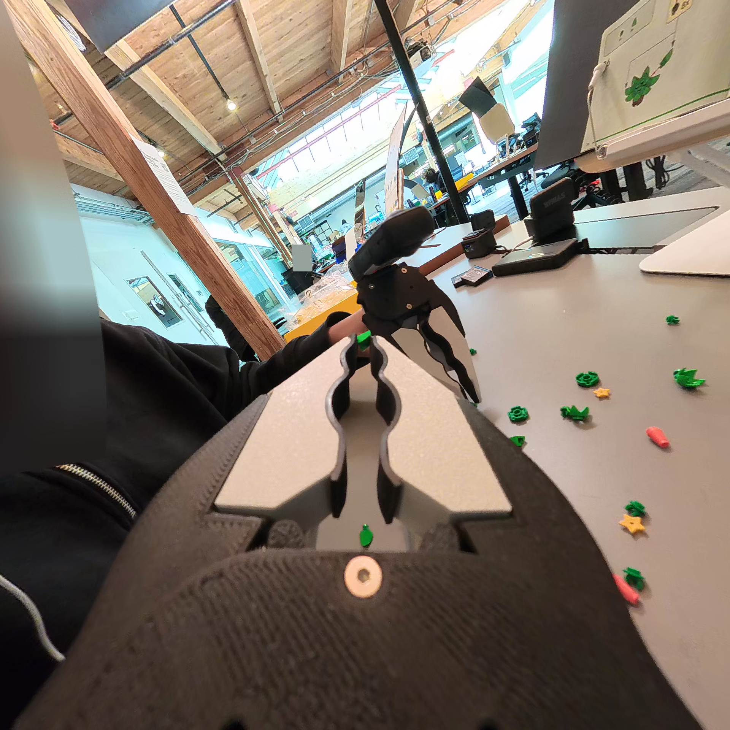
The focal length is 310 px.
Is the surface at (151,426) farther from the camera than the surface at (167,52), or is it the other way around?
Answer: the surface at (167,52)
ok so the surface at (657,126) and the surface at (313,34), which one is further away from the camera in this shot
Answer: Farther: the surface at (313,34)
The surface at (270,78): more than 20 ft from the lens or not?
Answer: No
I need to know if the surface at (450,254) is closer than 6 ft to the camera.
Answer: Yes
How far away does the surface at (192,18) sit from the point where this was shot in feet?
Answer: 9.5 ft, roughly.
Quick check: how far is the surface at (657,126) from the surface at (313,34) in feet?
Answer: ~18.9 ft
